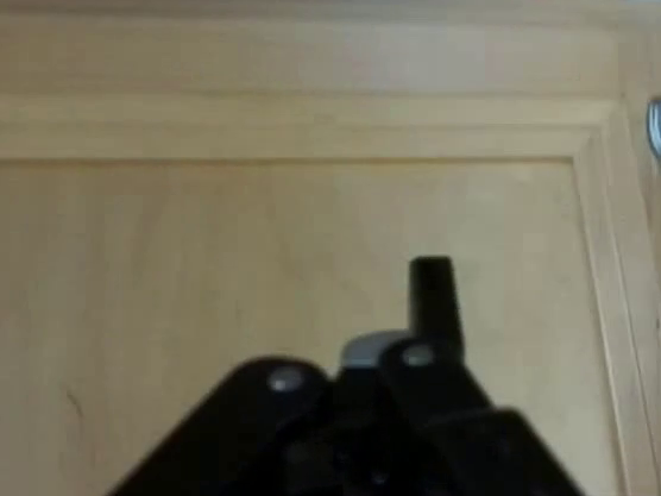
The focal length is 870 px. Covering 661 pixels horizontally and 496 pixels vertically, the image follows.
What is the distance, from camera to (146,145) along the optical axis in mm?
287

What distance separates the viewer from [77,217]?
0.281 metres

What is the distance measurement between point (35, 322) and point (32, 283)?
1.2 centimetres

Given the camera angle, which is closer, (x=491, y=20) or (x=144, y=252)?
(x=144, y=252)

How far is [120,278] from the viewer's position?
10.88 inches

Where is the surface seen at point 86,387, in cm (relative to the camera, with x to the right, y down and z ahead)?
(-7.1, 4.1, 26.5)

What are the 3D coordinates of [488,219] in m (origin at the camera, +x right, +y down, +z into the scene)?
(0.054, -0.010, 0.295)

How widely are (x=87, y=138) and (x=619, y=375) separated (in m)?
0.188

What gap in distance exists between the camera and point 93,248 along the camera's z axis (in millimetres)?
278

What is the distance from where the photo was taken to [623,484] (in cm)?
26.8

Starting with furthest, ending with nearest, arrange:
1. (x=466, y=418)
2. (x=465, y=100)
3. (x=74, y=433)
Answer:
(x=465, y=100) → (x=74, y=433) → (x=466, y=418)

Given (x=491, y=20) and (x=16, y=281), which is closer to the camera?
(x=16, y=281)

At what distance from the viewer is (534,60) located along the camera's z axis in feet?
1.038

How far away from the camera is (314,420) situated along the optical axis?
4.58 inches

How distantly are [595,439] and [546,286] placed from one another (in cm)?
5.3

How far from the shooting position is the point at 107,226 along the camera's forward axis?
28.1 cm

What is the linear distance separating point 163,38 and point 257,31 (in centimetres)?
3.2

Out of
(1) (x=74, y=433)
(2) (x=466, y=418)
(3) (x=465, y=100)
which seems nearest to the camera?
(2) (x=466, y=418)

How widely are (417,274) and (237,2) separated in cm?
19.4

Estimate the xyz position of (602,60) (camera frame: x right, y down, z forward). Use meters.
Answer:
(0.102, -0.071, 0.318)

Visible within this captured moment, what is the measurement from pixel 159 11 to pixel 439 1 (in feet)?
0.336

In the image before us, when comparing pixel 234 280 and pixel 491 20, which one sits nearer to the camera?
pixel 234 280

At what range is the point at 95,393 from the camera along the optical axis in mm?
265
